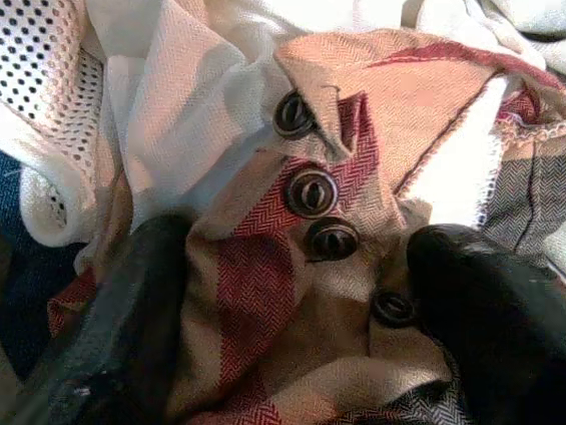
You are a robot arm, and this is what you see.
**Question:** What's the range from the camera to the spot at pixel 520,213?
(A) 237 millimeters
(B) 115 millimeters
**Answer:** B

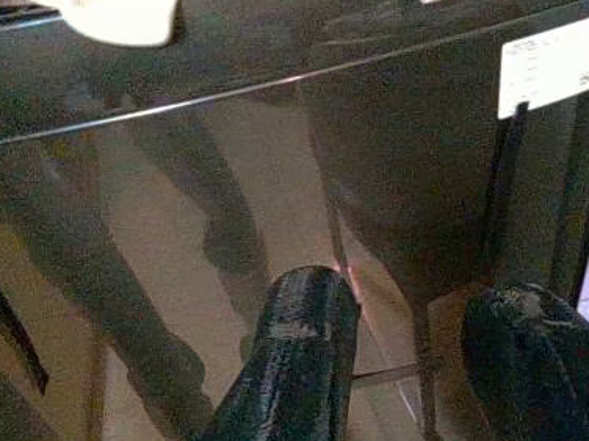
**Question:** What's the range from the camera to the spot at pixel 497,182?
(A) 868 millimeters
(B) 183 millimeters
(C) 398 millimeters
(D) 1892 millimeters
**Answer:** C

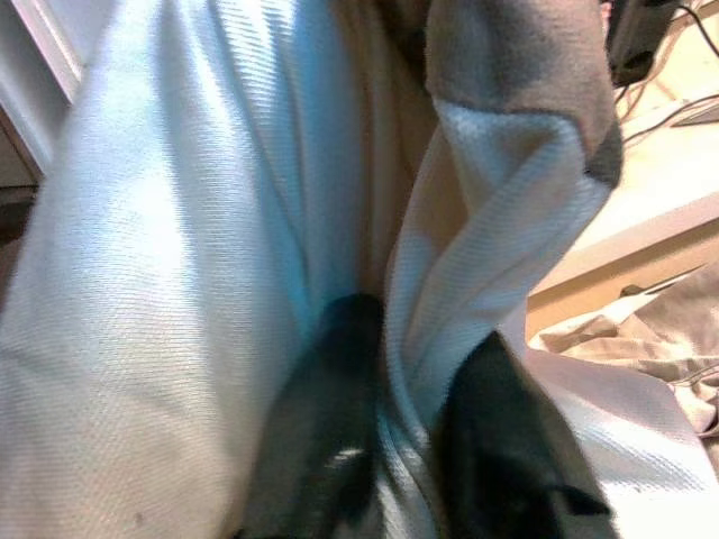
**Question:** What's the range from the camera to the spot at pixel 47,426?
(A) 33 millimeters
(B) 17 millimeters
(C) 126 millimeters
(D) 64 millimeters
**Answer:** D

